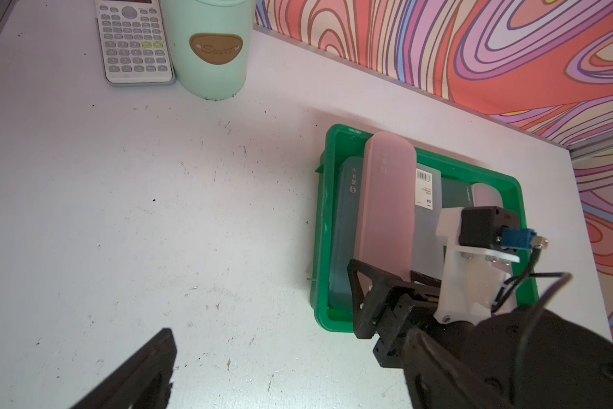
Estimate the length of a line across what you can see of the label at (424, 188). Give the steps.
Physical size ≈ 5.3 cm
Edges: (424, 170), (424, 207)
Size in pixels = 207 − 170 = 37 px
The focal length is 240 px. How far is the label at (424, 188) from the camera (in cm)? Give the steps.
Depth = focal length × physical size / size in pixels = 240 × 5.3 / 37 = 34.4 cm
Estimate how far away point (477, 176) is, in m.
0.40
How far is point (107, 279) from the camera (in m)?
0.26
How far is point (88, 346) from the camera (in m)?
0.25
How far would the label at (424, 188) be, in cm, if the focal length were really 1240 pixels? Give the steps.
Depth = focal length × physical size / size in pixels = 1240 × 5.3 / 37 = 177.6 cm
